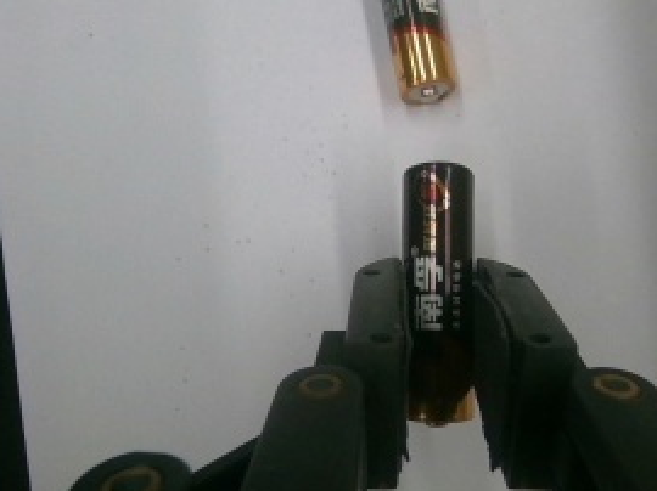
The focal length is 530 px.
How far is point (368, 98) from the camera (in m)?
0.137
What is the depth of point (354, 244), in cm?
13.5
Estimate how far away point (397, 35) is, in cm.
12.7
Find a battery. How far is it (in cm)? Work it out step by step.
Location: (419, 47)
Edges: (393, 54), (449, 44)
Size in the image = √((449 - 393)² + (54 - 44)²) = 57 px
Actual size ≈ 1.3 cm
Distance from the camera = focal length · actual size / size in the image = 530 · 1.3 / 57 = 12.1 cm
